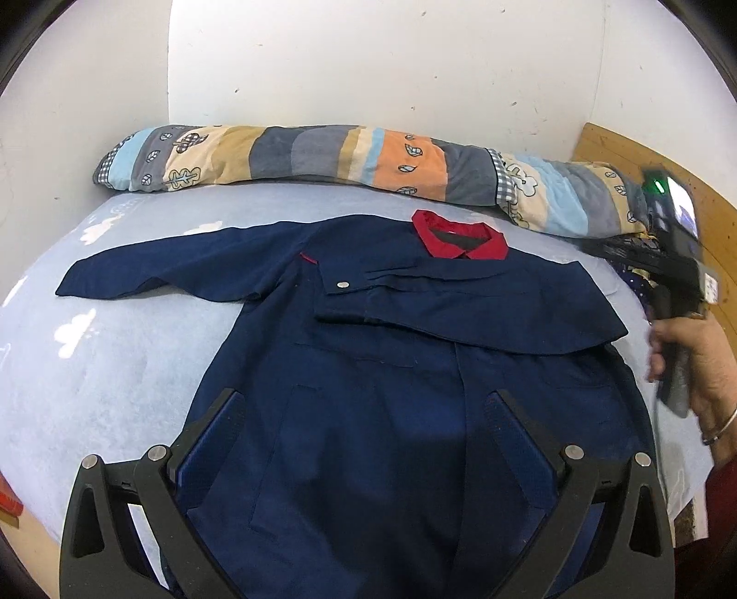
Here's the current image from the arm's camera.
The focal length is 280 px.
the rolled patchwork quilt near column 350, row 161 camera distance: 59 centimeters
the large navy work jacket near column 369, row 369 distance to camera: 27 centimeters
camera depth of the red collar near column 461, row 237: 48 centimeters
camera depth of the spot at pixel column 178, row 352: 26 centimeters
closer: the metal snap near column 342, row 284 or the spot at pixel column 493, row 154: the metal snap near column 342, row 284
